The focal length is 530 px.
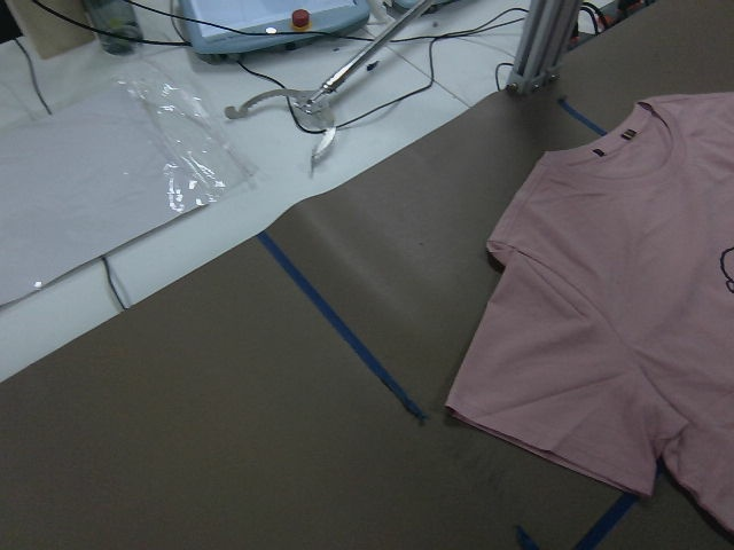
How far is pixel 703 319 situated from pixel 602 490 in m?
0.200

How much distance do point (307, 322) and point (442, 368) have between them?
12.8cm

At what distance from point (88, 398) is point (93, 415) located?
0.017 metres

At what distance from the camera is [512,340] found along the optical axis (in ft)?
1.582

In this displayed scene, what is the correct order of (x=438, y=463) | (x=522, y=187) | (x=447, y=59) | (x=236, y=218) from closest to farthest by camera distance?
(x=438, y=463) < (x=522, y=187) < (x=236, y=218) < (x=447, y=59)

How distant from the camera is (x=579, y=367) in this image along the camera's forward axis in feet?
1.539

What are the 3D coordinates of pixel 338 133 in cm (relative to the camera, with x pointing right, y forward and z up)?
(-4.2, 77.6, 21.1)

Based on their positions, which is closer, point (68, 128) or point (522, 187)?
point (522, 187)

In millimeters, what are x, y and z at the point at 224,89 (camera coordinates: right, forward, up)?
(-221, 822, 290)

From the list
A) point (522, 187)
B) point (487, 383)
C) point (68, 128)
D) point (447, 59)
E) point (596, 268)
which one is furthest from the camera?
point (447, 59)

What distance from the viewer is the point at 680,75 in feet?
2.279

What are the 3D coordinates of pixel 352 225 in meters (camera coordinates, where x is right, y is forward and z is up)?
(-0.015, 0.552, 0.055)

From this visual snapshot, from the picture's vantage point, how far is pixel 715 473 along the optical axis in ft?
1.378

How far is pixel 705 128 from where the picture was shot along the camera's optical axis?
0.640m

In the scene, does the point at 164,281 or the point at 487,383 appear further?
the point at 164,281

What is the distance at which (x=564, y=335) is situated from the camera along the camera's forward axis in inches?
19.12

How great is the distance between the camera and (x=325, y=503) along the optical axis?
40.7 cm

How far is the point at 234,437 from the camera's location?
433mm

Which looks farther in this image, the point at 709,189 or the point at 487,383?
the point at 709,189

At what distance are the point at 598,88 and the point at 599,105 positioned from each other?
0.033 meters

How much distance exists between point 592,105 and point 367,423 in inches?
19.10

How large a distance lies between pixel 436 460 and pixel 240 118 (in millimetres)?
578

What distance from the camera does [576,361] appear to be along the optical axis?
18.58 inches
